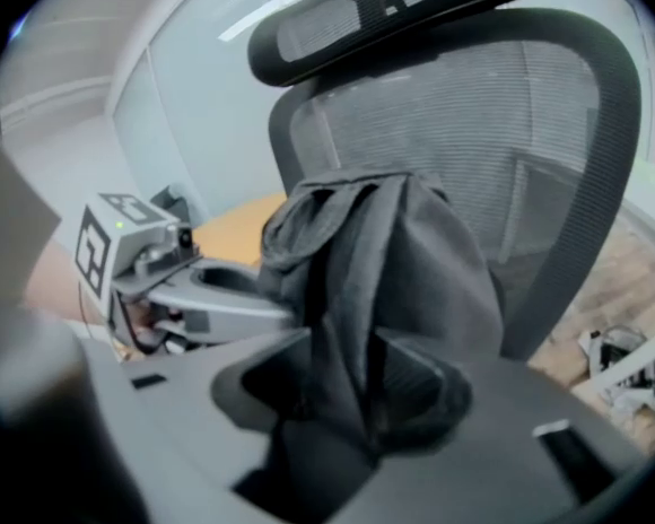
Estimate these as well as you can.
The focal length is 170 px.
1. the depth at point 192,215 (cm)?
122.9
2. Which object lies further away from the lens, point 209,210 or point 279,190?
point 209,210
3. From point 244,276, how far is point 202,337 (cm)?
7.3
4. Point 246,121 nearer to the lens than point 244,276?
no
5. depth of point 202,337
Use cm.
10.7
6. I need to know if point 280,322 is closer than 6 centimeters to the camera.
no
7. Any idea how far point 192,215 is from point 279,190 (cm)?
93.5
